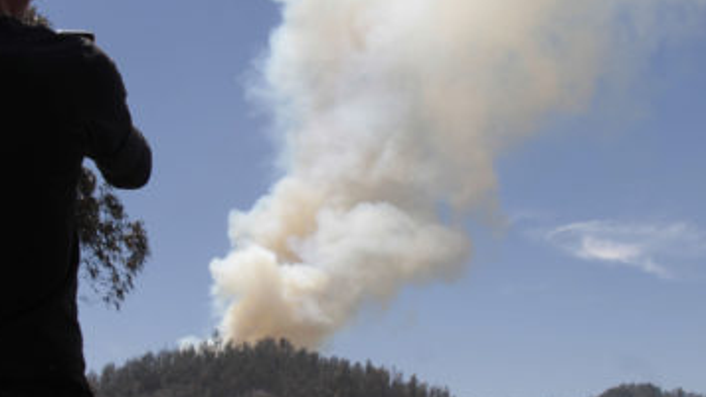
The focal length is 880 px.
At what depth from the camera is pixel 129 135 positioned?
198cm

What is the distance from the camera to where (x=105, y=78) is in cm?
189

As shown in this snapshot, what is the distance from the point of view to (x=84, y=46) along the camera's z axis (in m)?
1.90

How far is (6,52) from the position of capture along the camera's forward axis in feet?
5.76

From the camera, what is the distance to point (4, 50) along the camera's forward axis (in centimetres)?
176

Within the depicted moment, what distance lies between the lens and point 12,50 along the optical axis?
69.5 inches

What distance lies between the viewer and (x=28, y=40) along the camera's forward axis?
183 cm

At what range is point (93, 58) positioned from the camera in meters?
1.89

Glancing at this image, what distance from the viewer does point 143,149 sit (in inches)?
81.3
